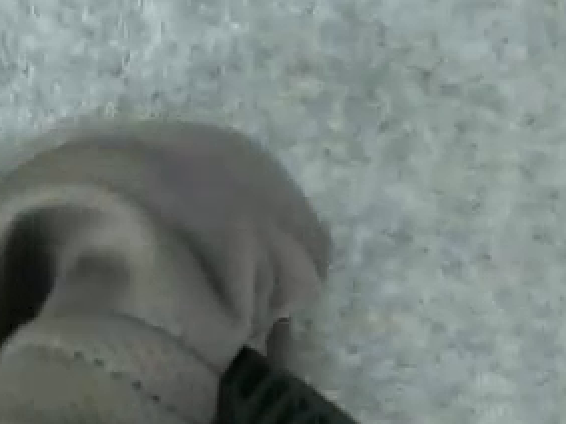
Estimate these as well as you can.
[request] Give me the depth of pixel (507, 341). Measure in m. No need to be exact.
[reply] The camera is 0.20 m from pixel (507, 341).
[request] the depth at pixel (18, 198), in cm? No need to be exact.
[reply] I'd estimate 13 cm.
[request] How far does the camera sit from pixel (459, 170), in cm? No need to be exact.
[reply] It's about 20 cm away.
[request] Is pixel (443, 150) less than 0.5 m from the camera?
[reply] Yes.
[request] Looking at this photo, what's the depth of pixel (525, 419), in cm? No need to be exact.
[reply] I'd estimate 20 cm.
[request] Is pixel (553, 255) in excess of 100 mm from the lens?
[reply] Yes.
